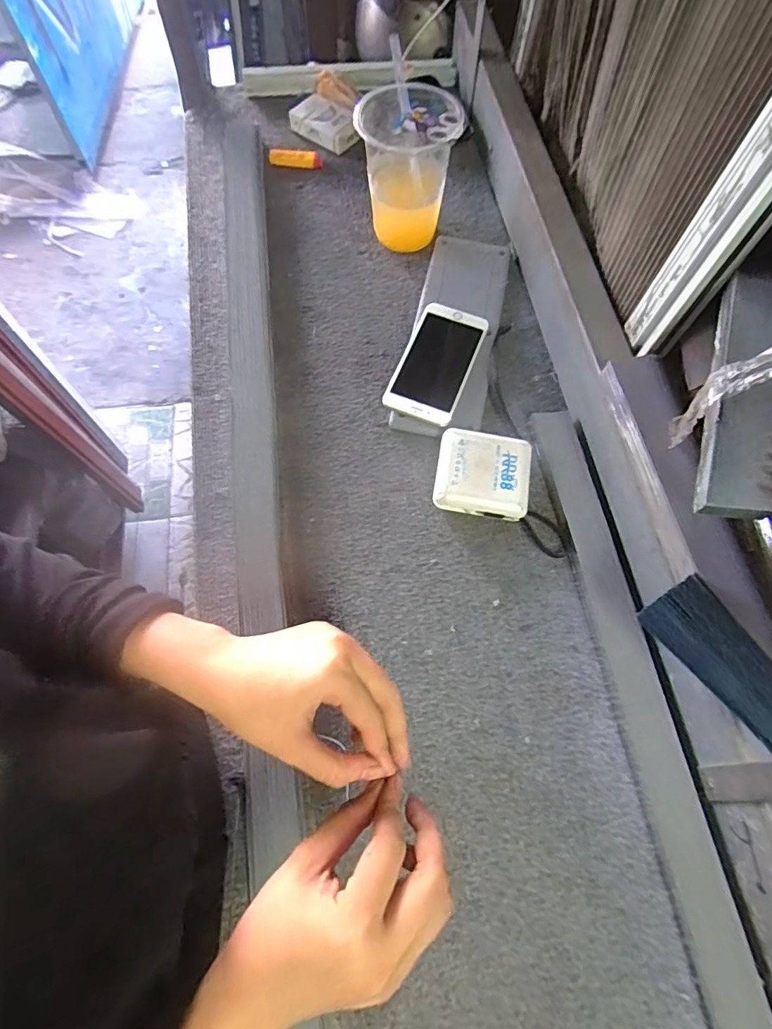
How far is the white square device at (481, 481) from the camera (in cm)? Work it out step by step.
Opposite edges: (436, 468), (530, 483)
Real size across the line of sight ≈ 9.7 cm
Size in the image = √((530 - 436)² + (483 - 468)²) = 95 px
Focal length ≈ 500 px
Depth = focal length × real size / size in the image = 500 × 9.7 / 95 = 51.1 cm
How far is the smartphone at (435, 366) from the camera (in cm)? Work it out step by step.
Opposite edges: (457, 310), (412, 418)
Real size across the line of sight ≈ 13.3 cm
Size in the image = √((457 - 412)² + (418 - 310)²) = 117 px
Depth = focal length × real size / size in the image = 500 × 13.3 / 117 = 56.8 cm
